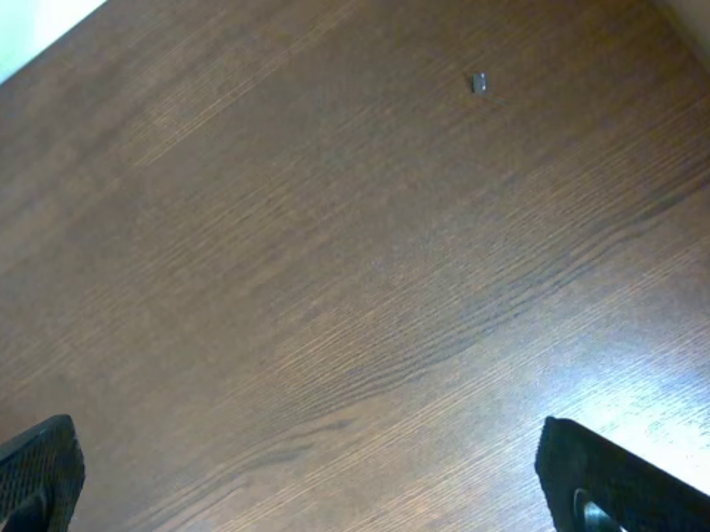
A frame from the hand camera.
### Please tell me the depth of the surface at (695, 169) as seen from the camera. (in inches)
approx. 14.8 in

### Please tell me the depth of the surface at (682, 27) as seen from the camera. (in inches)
approx. 14.9 in

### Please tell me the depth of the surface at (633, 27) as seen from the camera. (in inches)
approx. 15.0 in

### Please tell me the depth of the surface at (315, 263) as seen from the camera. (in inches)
approx. 15.3 in

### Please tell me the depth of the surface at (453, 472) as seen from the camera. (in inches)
approx. 15.0 in

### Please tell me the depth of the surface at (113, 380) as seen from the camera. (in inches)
approx. 15.6 in

